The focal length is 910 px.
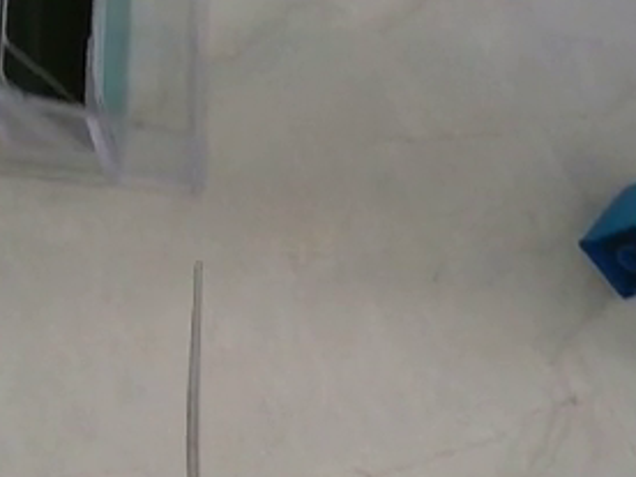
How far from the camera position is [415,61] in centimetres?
37.7

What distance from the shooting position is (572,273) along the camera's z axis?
385 mm

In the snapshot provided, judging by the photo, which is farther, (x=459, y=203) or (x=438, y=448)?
(x=459, y=203)

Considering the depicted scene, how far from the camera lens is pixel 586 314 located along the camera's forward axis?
1.257 feet

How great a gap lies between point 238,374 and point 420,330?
0.248 feet

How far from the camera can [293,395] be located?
0.319 meters

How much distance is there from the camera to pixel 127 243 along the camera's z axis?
30.6cm

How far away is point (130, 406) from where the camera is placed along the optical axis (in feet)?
0.958

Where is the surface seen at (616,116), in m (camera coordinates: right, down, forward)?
(0.125, -0.050, 0.416)

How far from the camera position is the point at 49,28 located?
0.261m

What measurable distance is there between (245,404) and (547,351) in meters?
0.130

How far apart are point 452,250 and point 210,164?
0.101 metres

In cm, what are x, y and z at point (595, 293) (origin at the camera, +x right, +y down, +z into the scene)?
(11.2, 2.4, 38.8)

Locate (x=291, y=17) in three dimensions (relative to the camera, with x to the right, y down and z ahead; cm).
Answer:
(-1.1, -8.2, 35.7)

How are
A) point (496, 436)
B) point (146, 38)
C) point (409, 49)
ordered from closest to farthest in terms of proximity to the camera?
point (146, 38) < point (496, 436) < point (409, 49)

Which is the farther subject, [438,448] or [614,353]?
[614,353]

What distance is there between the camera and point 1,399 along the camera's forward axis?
0.900 feet

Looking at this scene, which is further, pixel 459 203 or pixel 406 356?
pixel 459 203

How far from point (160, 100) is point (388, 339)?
0.120 metres

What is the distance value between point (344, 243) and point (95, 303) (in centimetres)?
9.7

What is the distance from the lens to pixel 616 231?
0.371m

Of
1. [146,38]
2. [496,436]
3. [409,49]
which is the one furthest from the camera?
[409,49]

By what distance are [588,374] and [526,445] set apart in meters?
0.043
